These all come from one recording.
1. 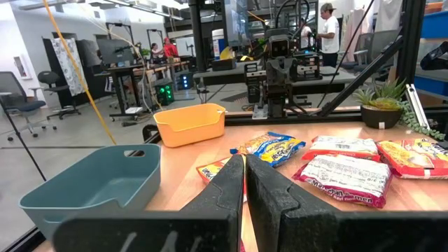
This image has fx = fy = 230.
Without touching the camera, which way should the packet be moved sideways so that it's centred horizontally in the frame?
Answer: left
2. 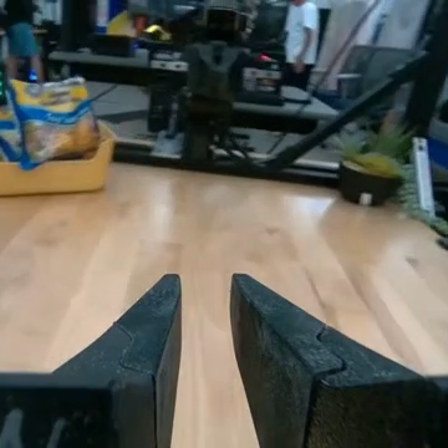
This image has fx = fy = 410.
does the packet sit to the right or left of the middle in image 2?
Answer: left
